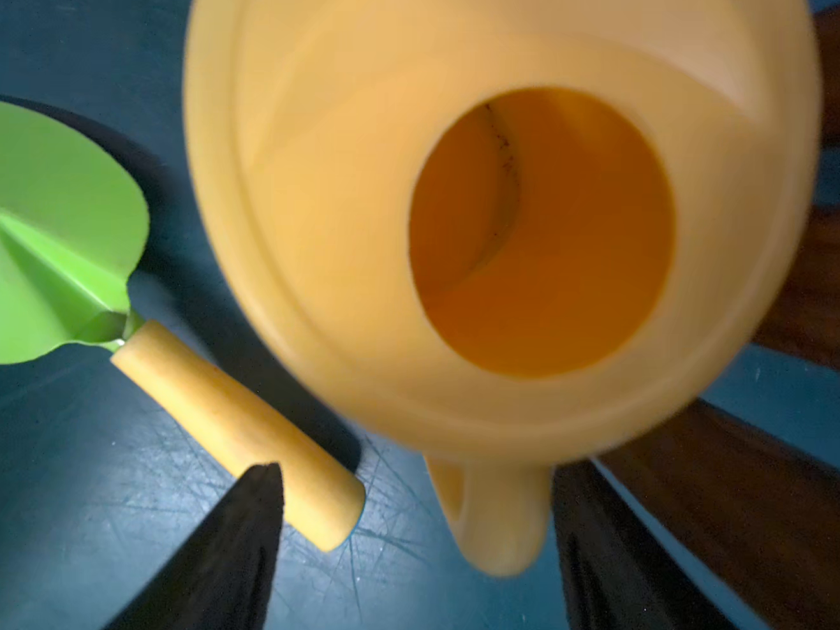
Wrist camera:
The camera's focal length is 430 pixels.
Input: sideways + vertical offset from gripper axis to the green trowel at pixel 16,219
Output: left 0.129 m / up 0.036 m
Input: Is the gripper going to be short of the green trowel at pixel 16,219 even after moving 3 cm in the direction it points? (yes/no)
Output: yes
